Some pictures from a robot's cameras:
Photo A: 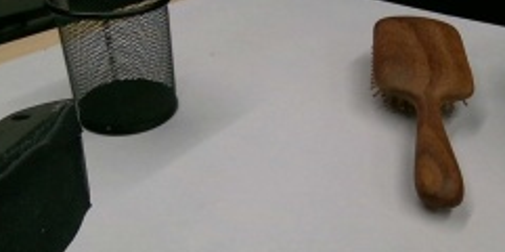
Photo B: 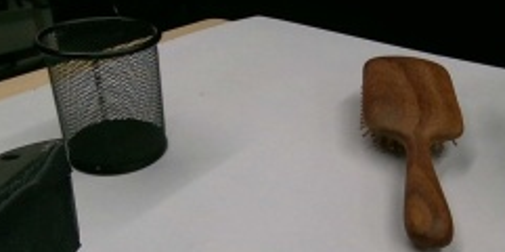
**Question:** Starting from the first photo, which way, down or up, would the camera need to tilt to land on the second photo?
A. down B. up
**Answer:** B

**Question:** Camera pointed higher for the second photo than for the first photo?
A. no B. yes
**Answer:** B

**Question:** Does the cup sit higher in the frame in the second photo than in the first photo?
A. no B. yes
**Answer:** A

